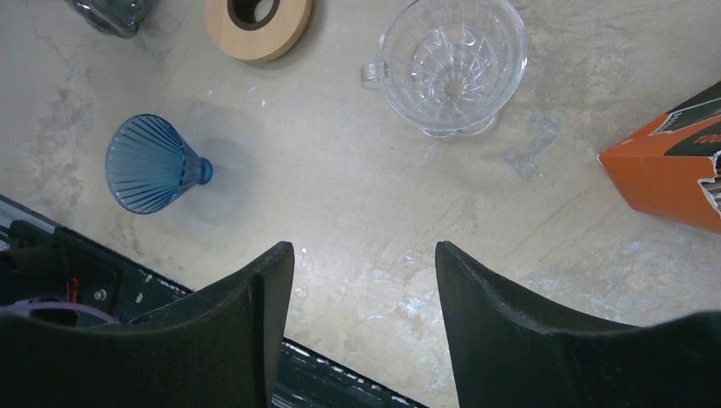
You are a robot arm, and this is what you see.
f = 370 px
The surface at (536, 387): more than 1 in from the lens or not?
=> Yes.
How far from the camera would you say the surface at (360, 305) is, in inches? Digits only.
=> 14.6
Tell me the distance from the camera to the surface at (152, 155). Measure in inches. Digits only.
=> 15.2
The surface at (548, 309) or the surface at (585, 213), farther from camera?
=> surface at (585, 213)
